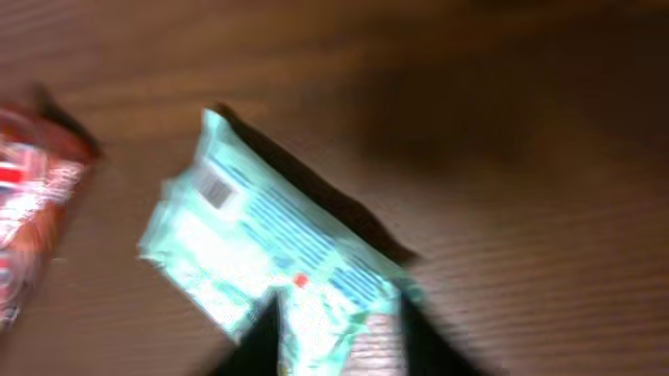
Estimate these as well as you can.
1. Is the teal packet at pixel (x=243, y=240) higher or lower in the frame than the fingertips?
The teal packet at pixel (x=243, y=240) is higher in the frame.
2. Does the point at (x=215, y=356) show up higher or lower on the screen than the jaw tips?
In the camera image, the point at (x=215, y=356) appears lower than the jaw tips.
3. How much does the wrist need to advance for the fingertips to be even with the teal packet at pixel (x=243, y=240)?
6.0 cm from the fingertips.
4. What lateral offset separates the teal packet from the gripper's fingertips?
About 4.1 cm left, I think.
